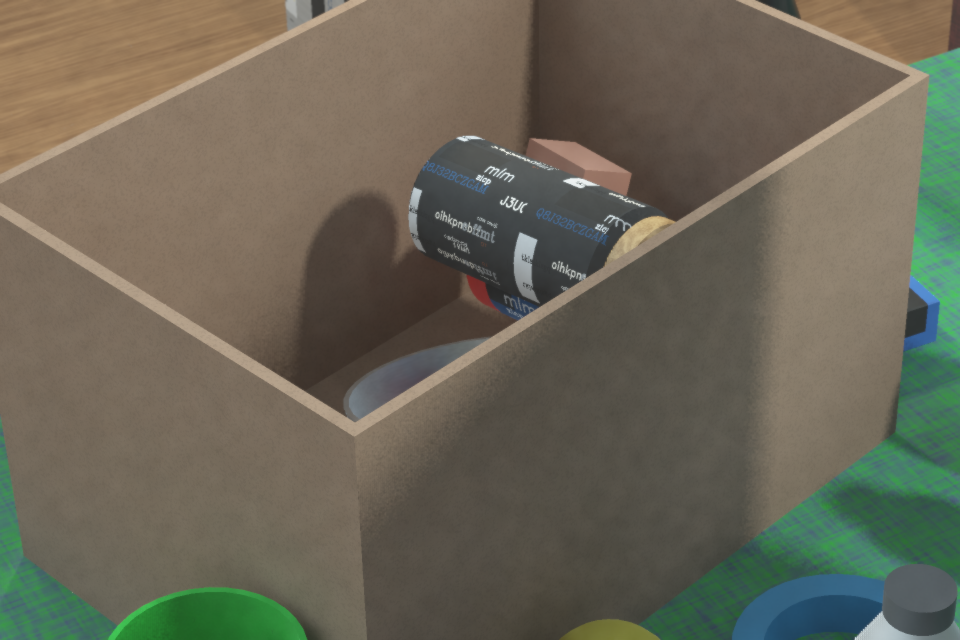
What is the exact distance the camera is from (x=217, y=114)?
4.178ft

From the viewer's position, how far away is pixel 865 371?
1326mm

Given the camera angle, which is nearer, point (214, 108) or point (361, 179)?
point (214, 108)

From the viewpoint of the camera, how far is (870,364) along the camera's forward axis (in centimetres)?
132.6

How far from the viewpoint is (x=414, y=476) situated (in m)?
1.074

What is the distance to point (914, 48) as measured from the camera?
9.679 feet

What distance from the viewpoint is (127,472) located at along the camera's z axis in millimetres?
1189

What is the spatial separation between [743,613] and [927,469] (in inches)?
6.83

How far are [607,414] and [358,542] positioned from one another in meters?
0.152

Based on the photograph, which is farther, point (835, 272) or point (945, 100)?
point (945, 100)

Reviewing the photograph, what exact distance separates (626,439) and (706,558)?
0.128 meters

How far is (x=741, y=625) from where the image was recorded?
122.5 cm

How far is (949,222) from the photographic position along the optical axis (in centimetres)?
153.7

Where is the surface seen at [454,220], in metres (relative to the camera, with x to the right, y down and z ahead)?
(-0.013, -0.049, 1.281)

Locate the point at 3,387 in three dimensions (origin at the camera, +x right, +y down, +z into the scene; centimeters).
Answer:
(-22.8, 3.2, 124.3)

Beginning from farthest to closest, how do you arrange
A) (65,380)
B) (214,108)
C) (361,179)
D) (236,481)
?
(361,179) → (214,108) → (65,380) → (236,481)

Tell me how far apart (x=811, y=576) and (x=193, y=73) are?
5.905 feet

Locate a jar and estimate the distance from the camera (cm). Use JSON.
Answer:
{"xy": [521, 220], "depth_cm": 125.4}
